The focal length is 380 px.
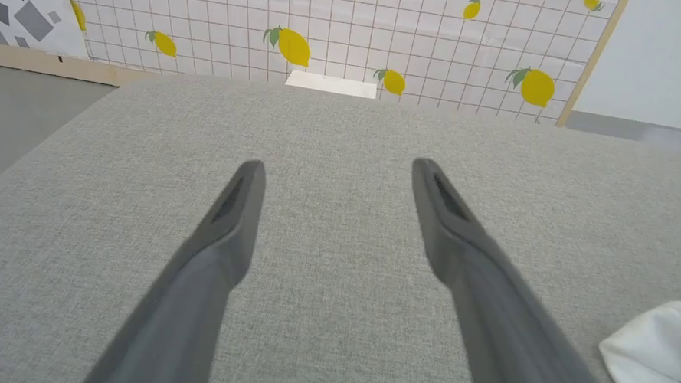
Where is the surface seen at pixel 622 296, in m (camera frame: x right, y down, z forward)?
(0.180, 0.067, 0.250)

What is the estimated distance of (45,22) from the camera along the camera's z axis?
3.003ft

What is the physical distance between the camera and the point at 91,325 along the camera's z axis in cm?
19.9

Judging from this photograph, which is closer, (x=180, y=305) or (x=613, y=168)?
(x=180, y=305)

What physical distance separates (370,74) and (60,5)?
0.829 m

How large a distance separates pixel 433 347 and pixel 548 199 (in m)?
0.176

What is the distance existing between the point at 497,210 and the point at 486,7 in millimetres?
664

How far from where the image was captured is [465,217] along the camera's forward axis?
103 mm

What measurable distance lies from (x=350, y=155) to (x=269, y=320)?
0.540ft

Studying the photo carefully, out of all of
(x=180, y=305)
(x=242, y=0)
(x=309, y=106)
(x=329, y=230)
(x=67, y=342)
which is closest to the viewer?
(x=180, y=305)

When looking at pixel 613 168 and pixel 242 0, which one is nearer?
pixel 613 168

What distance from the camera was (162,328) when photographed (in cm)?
6.5

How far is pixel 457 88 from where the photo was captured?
91.3 cm

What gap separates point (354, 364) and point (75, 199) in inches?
8.77

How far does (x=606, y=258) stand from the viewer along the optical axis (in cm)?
27.3

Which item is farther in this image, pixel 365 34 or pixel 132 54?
pixel 132 54

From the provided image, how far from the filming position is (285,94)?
16.24 inches

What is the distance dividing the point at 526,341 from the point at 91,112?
16.01 inches

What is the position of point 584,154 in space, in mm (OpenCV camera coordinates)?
(245, -38, 380)

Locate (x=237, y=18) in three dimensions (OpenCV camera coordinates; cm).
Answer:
(-25.0, -42.2, 85.4)

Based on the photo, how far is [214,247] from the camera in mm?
81

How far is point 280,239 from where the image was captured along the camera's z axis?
0.832ft

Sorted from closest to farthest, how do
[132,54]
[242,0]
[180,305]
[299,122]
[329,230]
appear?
1. [180,305]
2. [329,230]
3. [299,122]
4. [242,0]
5. [132,54]
